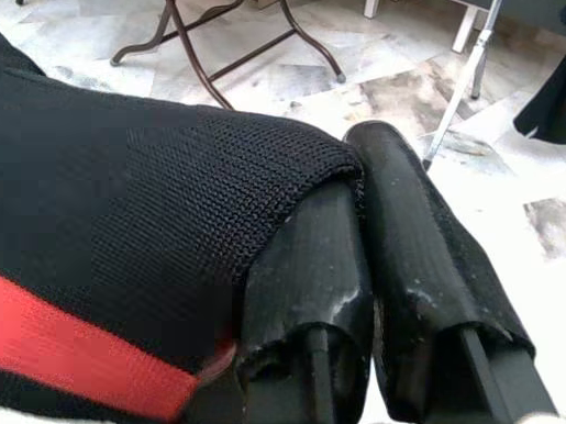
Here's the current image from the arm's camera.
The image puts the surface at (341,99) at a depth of 131.8 centimetres.
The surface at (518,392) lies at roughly 6.9 centimetres from the camera.
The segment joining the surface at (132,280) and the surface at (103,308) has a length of 0.7 centimetres.
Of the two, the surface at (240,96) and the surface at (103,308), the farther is the surface at (240,96).
